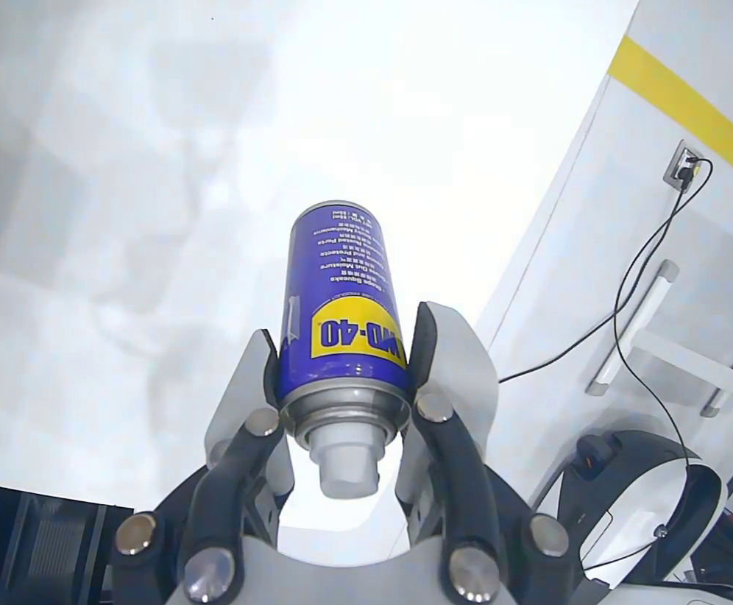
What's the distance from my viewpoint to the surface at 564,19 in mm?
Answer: 243 mm
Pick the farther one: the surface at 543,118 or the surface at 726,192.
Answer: The surface at 726,192
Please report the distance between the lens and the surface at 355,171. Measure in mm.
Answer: 248 mm
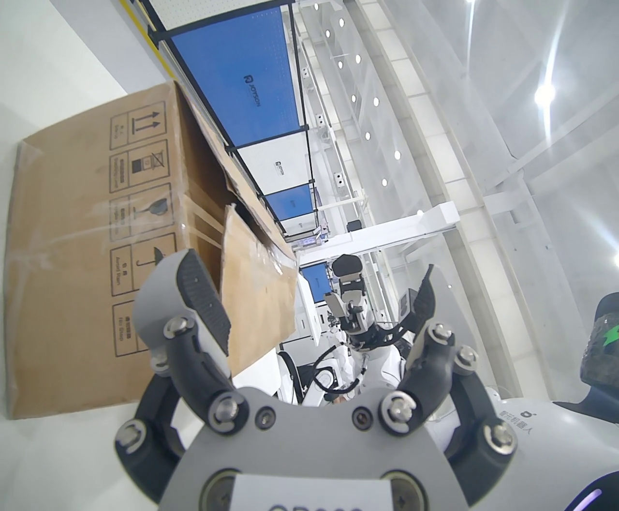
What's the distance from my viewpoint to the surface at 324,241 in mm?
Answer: 6299 mm
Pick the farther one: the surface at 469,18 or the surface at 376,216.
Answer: The surface at 376,216
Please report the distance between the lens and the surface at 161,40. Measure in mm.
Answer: 1739 mm
